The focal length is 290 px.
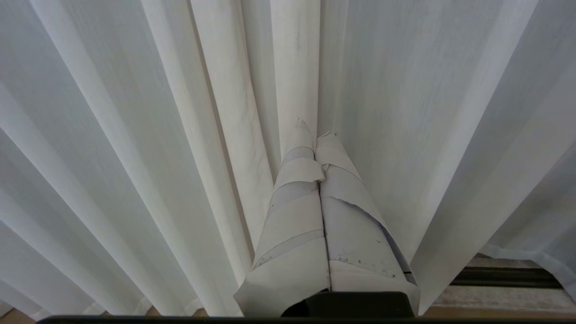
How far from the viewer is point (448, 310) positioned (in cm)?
87.9

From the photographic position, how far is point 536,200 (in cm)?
75.9

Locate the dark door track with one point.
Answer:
(503,276)
